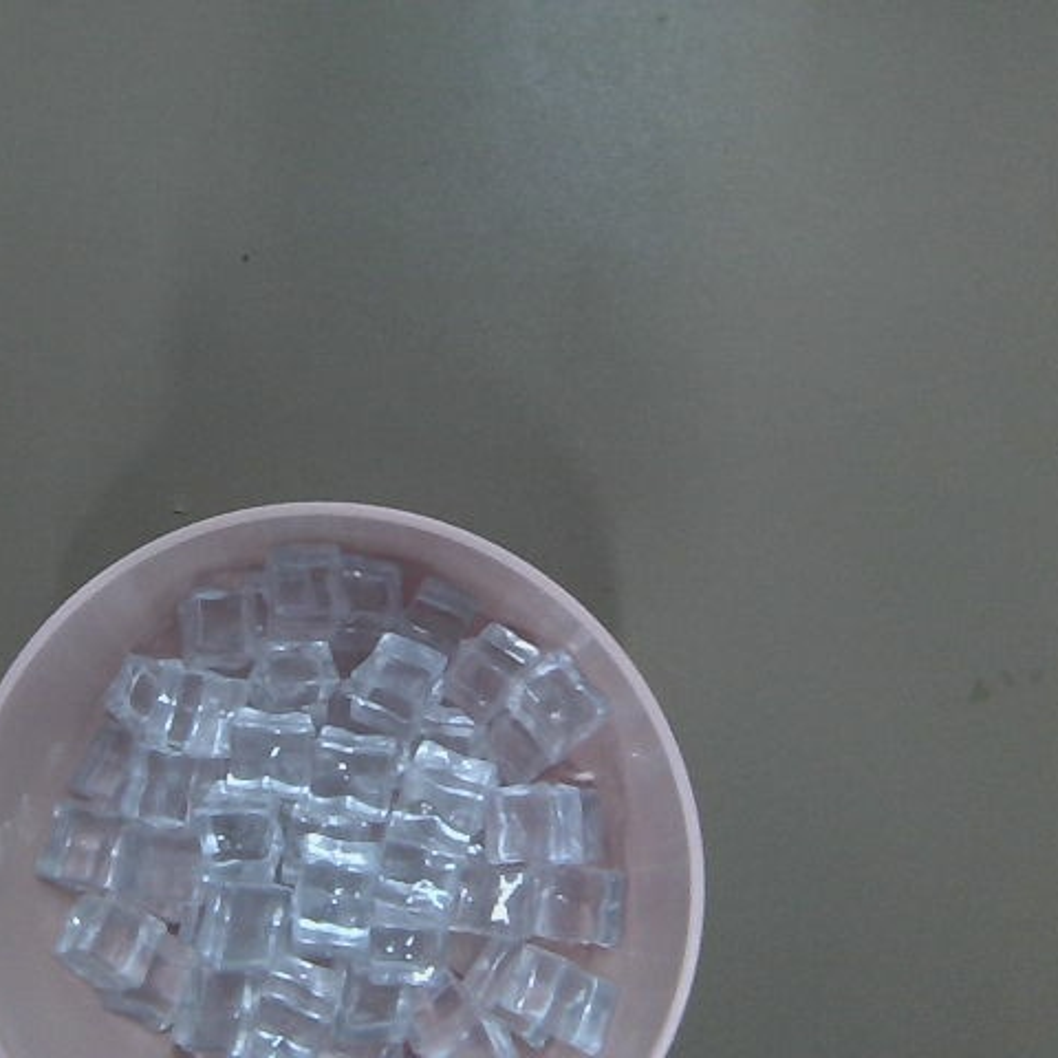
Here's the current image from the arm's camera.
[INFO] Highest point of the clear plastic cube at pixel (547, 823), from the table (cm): 6
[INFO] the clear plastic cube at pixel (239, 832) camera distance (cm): 30
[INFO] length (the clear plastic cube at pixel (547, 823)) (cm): 3
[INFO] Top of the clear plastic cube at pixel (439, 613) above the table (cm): 5
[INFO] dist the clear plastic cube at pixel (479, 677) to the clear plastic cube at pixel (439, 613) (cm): 2
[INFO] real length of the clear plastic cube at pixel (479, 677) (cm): 3
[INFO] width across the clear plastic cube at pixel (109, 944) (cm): 3
